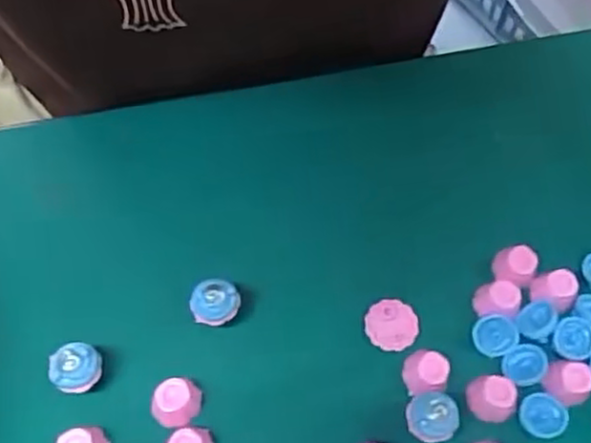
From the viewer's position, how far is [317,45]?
0.403 m

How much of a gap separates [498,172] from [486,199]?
0.017 metres

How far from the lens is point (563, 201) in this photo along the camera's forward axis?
379mm

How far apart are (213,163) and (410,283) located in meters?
0.131

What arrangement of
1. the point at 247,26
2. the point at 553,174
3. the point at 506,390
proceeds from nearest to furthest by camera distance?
the point at 506,390 < the point at 247,26 < the point at 553,174

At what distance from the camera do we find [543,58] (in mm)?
398

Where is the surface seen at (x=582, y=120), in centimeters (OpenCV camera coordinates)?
(15.9, -5.6, 38.6)

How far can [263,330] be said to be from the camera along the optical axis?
35.5 centimetres

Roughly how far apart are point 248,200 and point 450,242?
11.5 centimetres

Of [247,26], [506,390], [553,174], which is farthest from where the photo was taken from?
[553,174]

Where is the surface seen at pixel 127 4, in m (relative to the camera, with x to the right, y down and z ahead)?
(-0.071, -0.092, 0.298)

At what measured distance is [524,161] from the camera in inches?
15.29

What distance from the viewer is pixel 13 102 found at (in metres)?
0.452

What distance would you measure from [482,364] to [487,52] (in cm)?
18.7

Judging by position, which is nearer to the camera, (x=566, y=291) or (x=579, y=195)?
(x=566, y=291)

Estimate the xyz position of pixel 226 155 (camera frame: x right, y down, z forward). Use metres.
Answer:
(-0.040, -0.039, 0.409)

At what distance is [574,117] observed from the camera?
1.269 feet

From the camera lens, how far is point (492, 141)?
15.41 inches

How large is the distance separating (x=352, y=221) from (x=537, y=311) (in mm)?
115

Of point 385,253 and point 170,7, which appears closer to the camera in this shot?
point 170,7

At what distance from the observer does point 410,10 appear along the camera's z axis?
15.02 inches

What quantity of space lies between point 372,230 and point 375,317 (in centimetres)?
8.3

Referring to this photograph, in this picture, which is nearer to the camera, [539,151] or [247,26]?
[247,26]
